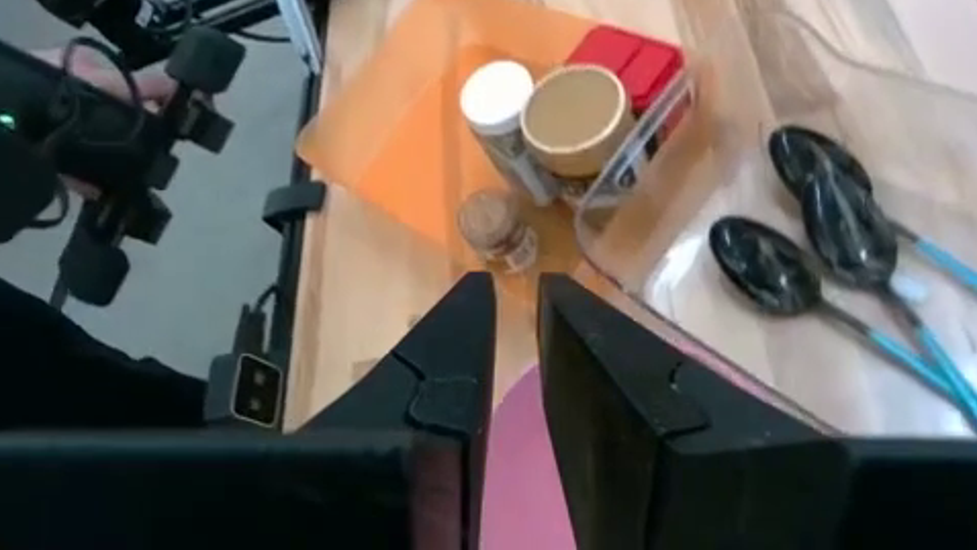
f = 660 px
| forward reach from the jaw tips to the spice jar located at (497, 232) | 11 inches |
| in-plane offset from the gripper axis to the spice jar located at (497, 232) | 1 inch right / 5 inches down |
